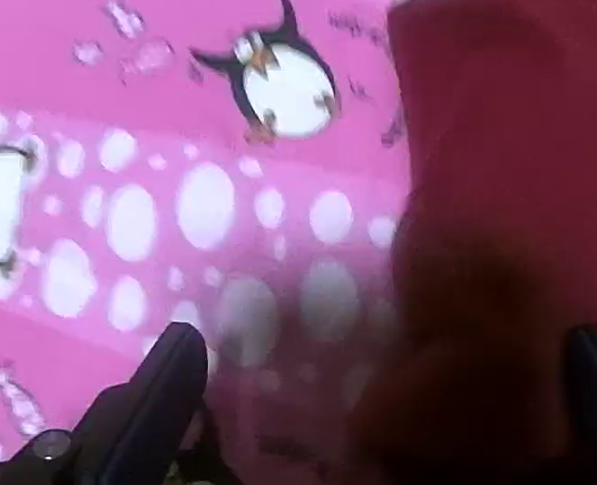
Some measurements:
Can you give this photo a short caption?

Gripper over cartoon-print and red materials

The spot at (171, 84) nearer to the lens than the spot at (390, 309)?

No

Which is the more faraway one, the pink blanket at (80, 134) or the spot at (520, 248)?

pink blanket at (80, 134)

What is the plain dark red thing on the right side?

Possibly a piece of red fabric

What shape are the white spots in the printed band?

Round to oval

